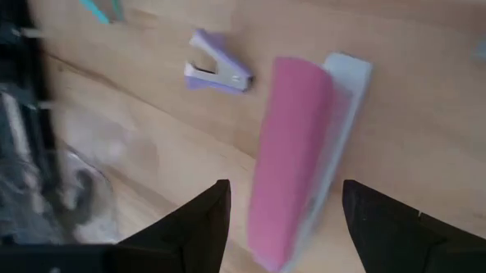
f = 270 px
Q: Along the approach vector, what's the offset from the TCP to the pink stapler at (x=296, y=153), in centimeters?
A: About 2.2 cm, forward only.
